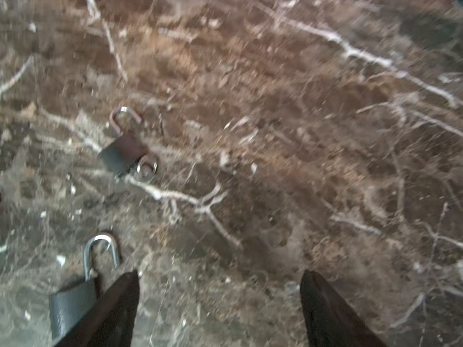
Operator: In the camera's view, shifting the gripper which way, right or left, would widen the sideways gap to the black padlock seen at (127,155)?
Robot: right
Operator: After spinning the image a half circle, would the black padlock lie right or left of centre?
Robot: right
